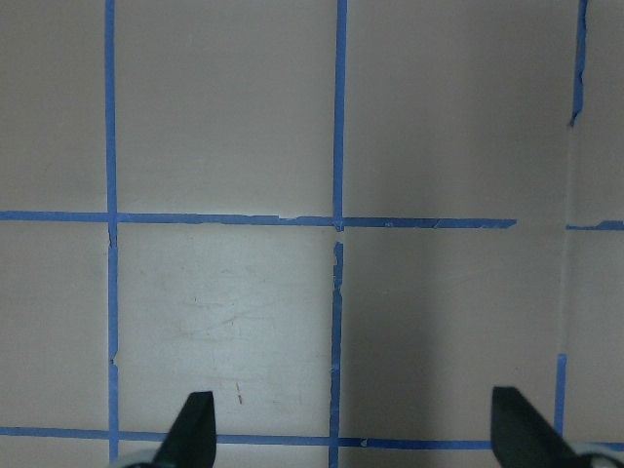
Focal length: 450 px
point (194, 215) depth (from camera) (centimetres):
48.1
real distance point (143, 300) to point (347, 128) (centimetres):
28.5
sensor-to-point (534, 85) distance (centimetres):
46.6
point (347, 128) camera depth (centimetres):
47.2
